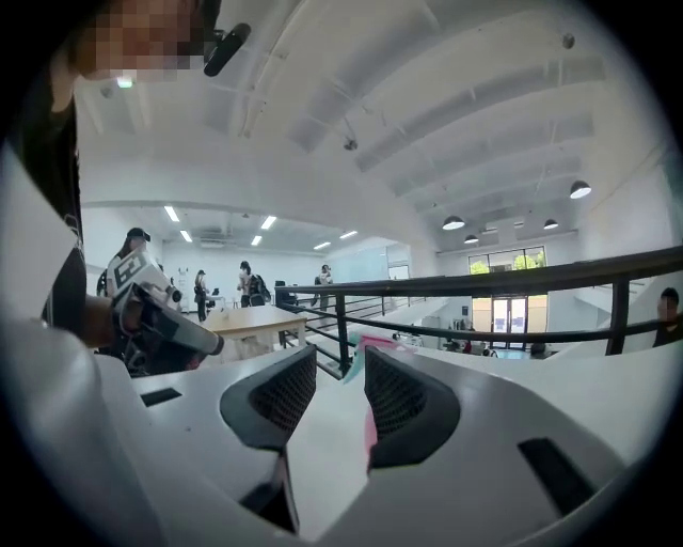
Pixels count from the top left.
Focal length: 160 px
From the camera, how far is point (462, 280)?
1.8 feet.
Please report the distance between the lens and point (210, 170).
5.8 feet.
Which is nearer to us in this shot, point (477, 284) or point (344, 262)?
Point (477, 284).
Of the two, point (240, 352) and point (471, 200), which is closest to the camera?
Point (240, 352).
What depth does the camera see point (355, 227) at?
11.5 feet.
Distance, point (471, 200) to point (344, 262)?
15.9 feet.
